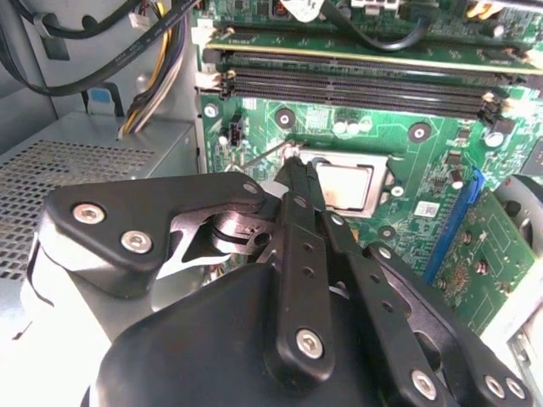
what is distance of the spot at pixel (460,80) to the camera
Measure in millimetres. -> About 166 mm.
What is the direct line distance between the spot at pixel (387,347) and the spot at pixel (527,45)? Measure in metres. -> About 0.16 m.
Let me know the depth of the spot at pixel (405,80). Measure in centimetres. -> About 17 cm.
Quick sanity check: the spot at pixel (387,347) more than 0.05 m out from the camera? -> Yes.
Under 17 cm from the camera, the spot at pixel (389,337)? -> Yes.
